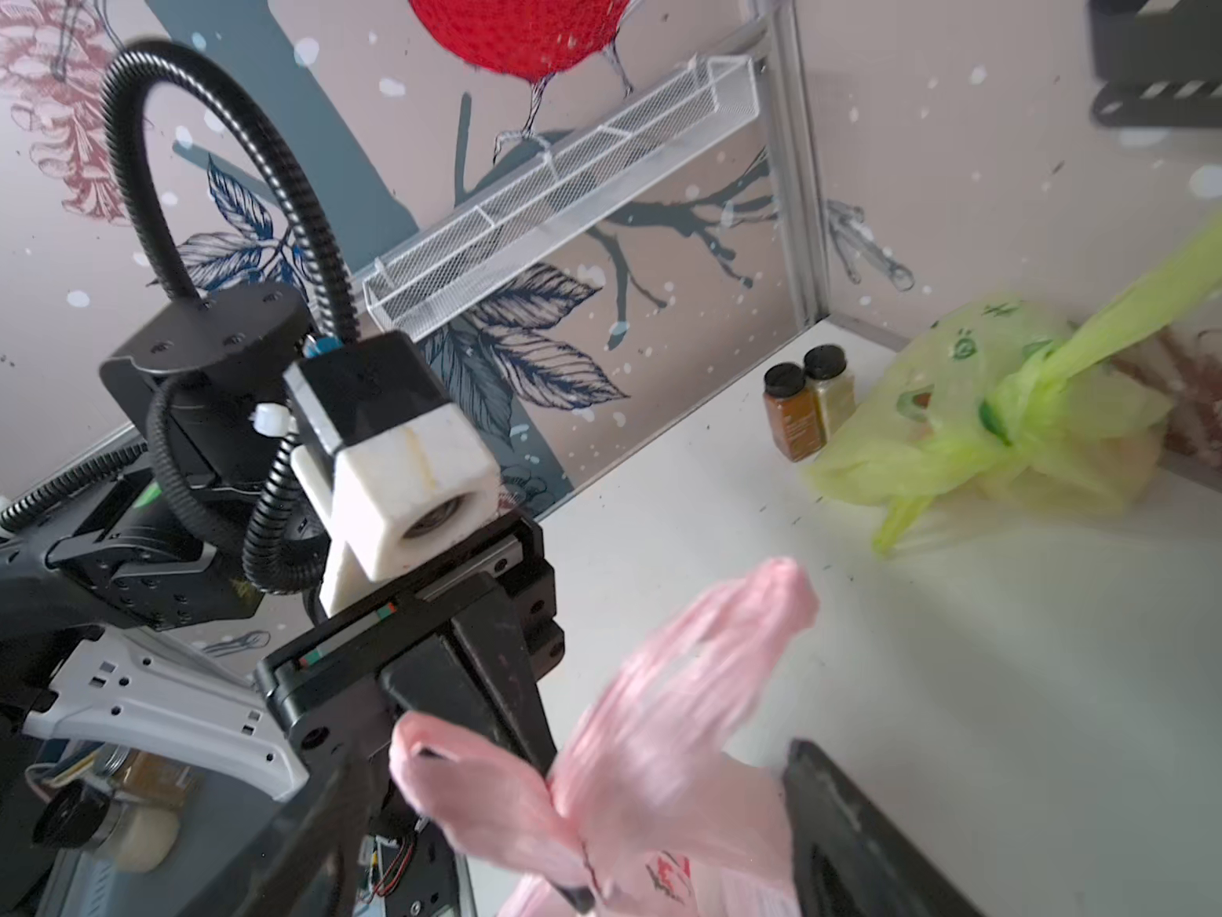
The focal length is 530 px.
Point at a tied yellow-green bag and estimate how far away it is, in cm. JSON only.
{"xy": [1001, 403], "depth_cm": 36.4}
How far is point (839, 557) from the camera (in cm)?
53.8
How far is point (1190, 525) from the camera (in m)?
0.43
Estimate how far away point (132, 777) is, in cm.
64.9
